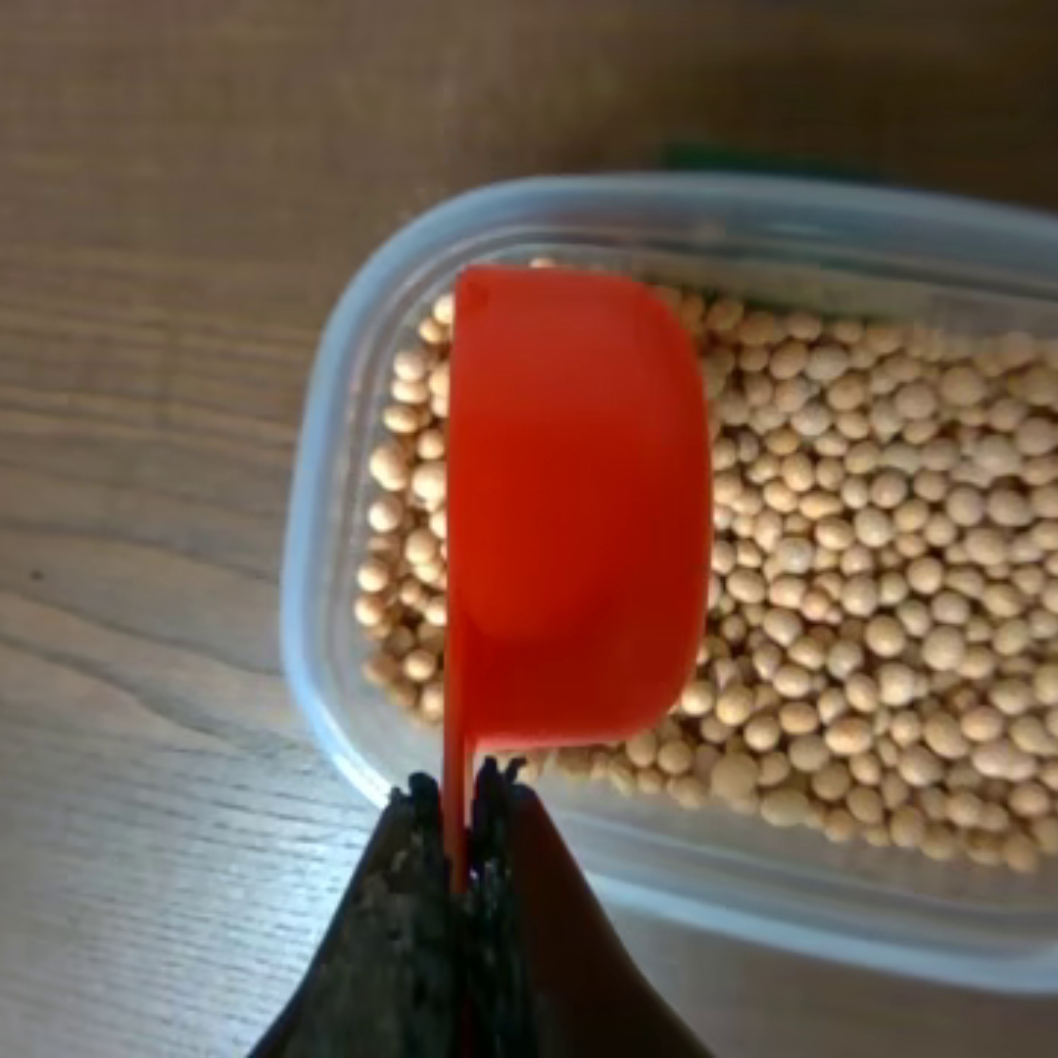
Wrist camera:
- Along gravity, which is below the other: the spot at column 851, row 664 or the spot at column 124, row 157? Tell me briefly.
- The spot at column 124, row 157 is lower.
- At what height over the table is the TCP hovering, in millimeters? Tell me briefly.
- I'd estimate 140 mm.
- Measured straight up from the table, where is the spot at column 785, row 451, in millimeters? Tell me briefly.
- It's 40 mm up.
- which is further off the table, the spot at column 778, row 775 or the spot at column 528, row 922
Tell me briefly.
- It's the spot at column 528, row 922.
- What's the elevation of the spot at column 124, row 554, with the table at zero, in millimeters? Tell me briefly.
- Its height is 0 mm.
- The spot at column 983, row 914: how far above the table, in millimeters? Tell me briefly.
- Its height is 64 mm.
